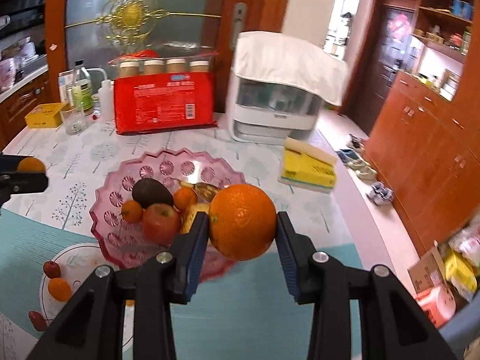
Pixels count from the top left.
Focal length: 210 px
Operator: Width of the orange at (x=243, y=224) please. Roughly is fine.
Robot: Around 4 cm, I'd say.
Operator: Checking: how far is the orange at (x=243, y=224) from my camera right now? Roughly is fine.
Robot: Around 10 cm.
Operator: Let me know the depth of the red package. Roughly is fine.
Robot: Roughly 52 cm.
